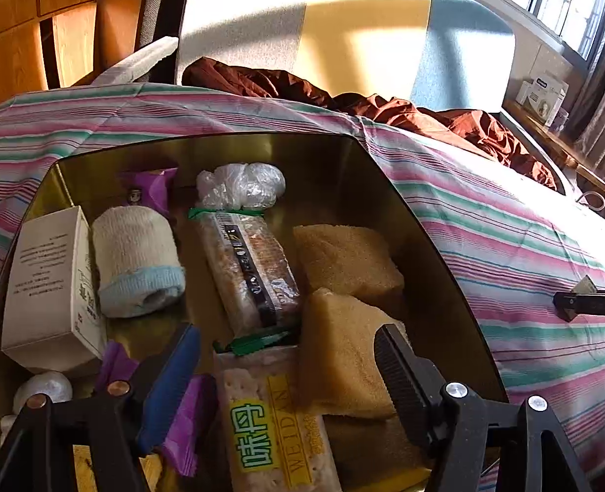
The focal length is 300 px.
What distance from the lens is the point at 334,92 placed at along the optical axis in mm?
861

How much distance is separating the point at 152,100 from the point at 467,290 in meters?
0.462

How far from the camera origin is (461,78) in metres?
0.808

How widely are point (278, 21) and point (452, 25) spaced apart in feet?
1.839

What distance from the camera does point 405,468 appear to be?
0.139m

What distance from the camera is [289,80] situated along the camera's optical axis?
48.8cm

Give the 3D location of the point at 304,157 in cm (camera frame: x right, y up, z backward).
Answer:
(0.2, 8.1, -27.2)

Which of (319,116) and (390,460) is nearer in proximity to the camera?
(390,460)

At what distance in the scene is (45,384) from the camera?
0.329ft

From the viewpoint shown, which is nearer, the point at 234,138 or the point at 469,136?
the point at 234,138

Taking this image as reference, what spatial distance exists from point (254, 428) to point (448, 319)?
0.134 m

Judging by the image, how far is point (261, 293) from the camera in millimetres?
170

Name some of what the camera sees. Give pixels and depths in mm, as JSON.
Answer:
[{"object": "gold tin box", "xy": [446, 276], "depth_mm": 178}, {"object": "yellow sponge", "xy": [342, 370], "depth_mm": 132}, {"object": "white carton", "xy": [46, 291], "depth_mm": 116}, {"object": "rolled sock", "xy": [138, 259], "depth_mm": 159}]

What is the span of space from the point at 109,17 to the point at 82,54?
0.224 metres

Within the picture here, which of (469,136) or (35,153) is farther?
(469,136)

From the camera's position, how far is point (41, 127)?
30.4 cm

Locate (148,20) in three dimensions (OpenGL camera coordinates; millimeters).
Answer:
(-508, 768, -717)

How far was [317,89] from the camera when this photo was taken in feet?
1.586
